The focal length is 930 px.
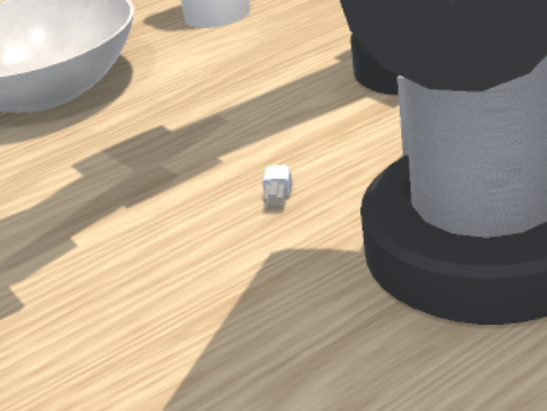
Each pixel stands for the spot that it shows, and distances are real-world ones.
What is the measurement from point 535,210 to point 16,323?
0.897ft

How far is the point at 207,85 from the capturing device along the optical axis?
71.5cm

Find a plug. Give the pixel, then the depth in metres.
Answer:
(276, 185), 0.553 metres

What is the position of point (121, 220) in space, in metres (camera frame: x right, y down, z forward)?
(-0.094, 0.009, 0.569)

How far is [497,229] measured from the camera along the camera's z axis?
0.444m

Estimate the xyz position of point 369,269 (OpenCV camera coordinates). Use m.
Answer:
(0.050, 0.033, 0.488)

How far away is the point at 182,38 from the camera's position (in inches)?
31.57

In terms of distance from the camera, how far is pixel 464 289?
0.434 m

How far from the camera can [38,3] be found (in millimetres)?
796

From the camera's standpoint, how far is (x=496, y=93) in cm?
40.5

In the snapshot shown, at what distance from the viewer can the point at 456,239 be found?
448mm

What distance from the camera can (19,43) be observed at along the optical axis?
0.792 meters
